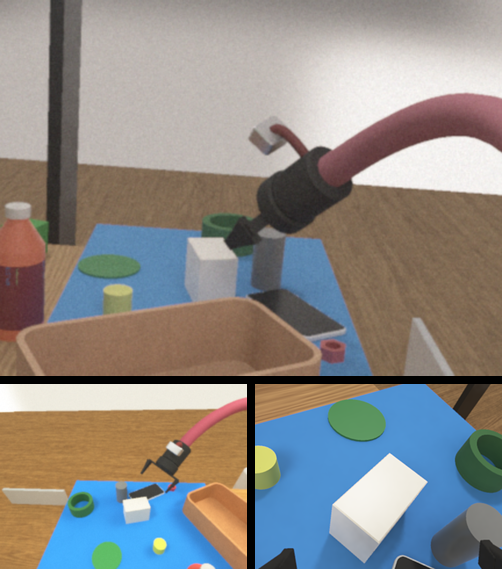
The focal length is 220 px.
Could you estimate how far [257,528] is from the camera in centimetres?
25.1

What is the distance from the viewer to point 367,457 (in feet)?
1.12

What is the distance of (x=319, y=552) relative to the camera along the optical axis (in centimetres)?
25.0

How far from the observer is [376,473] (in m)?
0.23

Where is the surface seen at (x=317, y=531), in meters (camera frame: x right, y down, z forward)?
(-0.072, 0.065, 0.263)

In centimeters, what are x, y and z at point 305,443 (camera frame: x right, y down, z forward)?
(-10.7, -4.9, 33.0)

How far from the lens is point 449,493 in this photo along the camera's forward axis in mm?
338

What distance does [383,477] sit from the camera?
230 millimetres

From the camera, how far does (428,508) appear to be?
0.31 meters

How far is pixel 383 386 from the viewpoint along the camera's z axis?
6.805 ft

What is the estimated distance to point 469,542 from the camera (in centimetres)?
21.2
